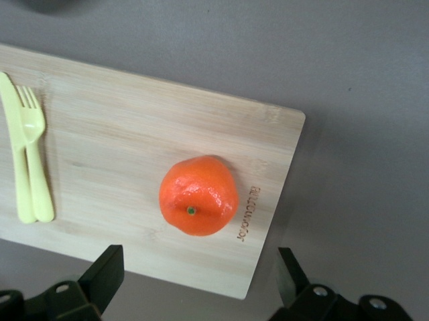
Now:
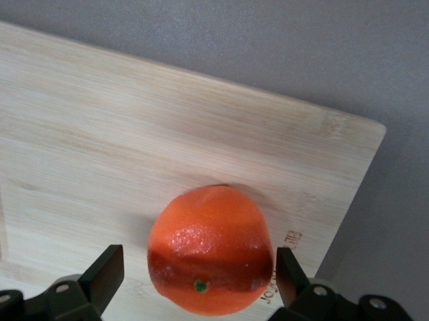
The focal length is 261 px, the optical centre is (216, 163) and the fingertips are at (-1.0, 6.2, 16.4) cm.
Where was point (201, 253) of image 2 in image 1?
[190, 192]
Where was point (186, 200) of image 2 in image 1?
[180, 164]
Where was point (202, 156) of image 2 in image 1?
[191, 137]
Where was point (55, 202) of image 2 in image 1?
[95, 174]
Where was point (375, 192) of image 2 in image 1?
[308, 159]
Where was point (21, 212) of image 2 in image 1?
[71, 183]
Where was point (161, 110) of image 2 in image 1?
[165, 109]
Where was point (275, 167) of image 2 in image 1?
[239, 143]
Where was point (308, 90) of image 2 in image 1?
[257, 93]
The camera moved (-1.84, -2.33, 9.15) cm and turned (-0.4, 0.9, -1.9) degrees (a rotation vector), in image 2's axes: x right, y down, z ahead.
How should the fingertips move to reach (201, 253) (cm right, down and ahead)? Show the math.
Same point in image 1: (190, 192)
Lens distortion: small
Corrected for the turn = (190, 192) rotated by (0.4, -0.9, 1.9) degrees = (185, 189)
Shift in y = 189 - 253 = -64 px
Pixels from centre = 189 - 163 = 26 px
Depth = (focal length * move down - pixels from centre * move ahead) / shift = (261 * (-2.33) - 26 * 9.15) / (-64) = (-608.13 - 237.9) / (-64) = -846.03 / (-64) = 13.2 cm
Right of the camera = (x - centre x) * depth / focal length = (201 - 216) * 13.2 / 261 = -0.8 cm
Down from the camera = (y - centre y) * depth / focal length = (253 - 163) * 13.2 / 261 = 4.6 cm
Offset = (right, down, depth) - fingertips = (-0.8, 4.6, 13.2) - (-1.0, 6.2, 16.4) = (0.2, -1.6, -3.2) cm
Is that point where the fingertips would close? no
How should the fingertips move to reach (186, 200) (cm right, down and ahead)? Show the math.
Same point in image 1: (180, 164)
Lens distortion: small
Corrected for the turn = (180, 164) rotated by (0.4, -0.9, 1.9) degrees = (176, 161)
Shift in y = 161 - 200 = -39 px
Pixels from centre = 161 - 163 = -2 px
Depth = (focal length * move down - pixels from centre * move ahead) / shift = (261 * (-2.33) - (-2) * 9.15) / (-39) = (-608.13 - (-18.3)) / (-39) = -589.83 / (-39) = 15.1 cm
Right of the camera = (x - centre x) * depth / focal length = (186 - 216) * 15.1 / 261 = -1.7 cm
Down from the camera = (y - centre y) * depth / focal length = (200 - 163) * 15.1 / 261 = 2.1 cm
Offset = (right, down, depth) - fingertips = (-1.7, 2.1, 15.1) - (-1.0, 6.2, 16.4) = (-0.7, -4.1, -1.3) cm
Is that point where the fingertips would close? no
